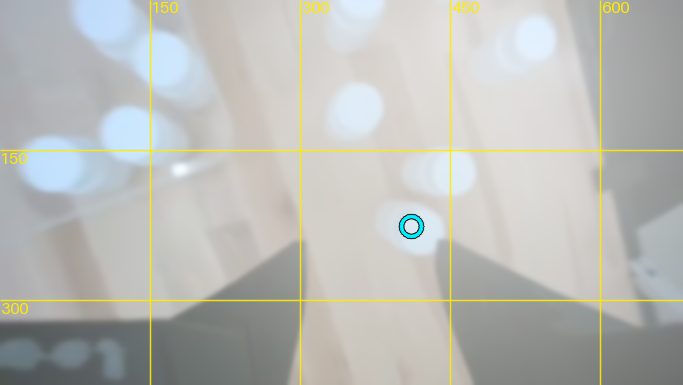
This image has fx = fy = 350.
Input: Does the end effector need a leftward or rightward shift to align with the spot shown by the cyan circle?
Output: right
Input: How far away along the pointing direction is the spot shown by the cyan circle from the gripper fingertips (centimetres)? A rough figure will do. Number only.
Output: 14
